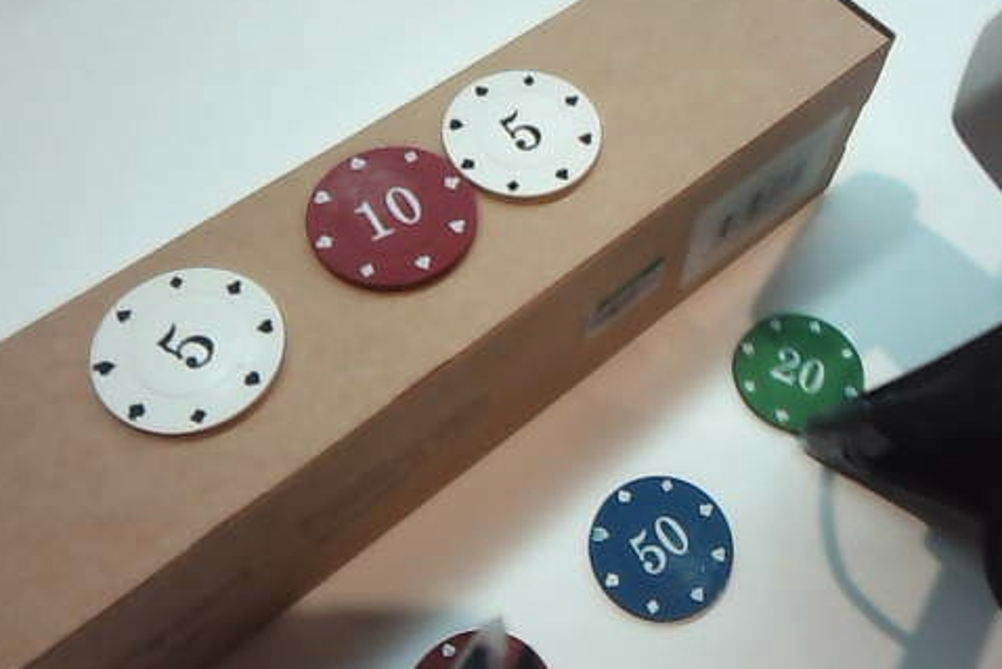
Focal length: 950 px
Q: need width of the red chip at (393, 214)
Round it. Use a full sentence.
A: Side to side, the width of the red chip at (393, 214) is about 4 centimetres.
